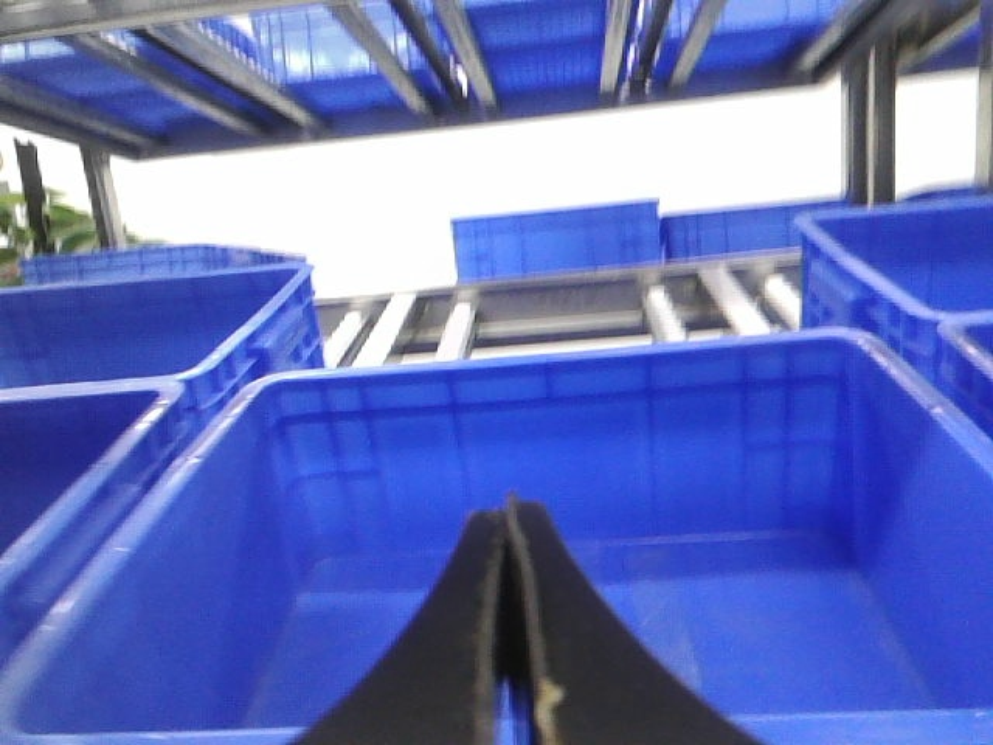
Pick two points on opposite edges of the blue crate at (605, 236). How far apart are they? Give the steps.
Actual size ≈ 41.3 cm
Edges: (456, 251), (656, 231)
Apparent size = sqrt((656 - 456)^2 + (251 - 231)^2) = 201 px
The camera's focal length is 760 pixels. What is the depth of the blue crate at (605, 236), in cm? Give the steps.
Distance from the camera = focal length * actual size / apparent size = 760 * 41.3 / 201 = 156.2 cm
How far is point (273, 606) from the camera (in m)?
0.530
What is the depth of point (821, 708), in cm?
43.8
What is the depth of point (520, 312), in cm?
122.5
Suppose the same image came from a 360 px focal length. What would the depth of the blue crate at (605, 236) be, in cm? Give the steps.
Distance from the camera = focal length * actual size / apparent size = 360 * 41.3 / 201 = 74.0 cm
